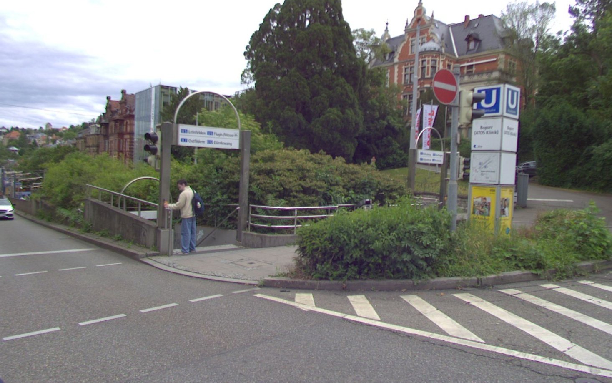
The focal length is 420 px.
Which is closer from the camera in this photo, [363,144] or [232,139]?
[232,139]

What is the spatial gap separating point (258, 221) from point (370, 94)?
33.6m

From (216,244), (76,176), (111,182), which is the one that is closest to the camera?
(216,244)

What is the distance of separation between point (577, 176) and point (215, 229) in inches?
1177

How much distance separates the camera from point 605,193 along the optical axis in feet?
93.7

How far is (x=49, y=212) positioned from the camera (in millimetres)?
24782

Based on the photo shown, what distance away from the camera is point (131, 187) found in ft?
57.4

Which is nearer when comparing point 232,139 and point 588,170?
point 232,139

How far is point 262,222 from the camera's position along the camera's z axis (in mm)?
11409

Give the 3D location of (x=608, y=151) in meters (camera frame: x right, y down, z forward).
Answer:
(21.25, -2.75, 28.34)

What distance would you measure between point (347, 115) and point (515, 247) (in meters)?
28.8

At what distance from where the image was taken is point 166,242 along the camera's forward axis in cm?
981

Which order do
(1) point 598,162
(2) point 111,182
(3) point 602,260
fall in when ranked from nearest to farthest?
(3) point 602,260
(2) point 111,182
(1) point 598,162

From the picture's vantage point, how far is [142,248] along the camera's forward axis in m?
10.7

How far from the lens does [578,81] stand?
126 feet

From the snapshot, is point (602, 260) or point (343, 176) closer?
point (602, 260)

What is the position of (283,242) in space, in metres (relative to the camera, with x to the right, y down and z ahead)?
(-0.58, 1.28, 10.95)

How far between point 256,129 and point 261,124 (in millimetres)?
835

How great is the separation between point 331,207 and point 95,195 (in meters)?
11.7

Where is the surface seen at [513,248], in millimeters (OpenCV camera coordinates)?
(3605, 955, 7128)

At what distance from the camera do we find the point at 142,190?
696 inches

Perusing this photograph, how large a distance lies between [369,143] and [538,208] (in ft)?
101

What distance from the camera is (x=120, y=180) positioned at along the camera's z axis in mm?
17313
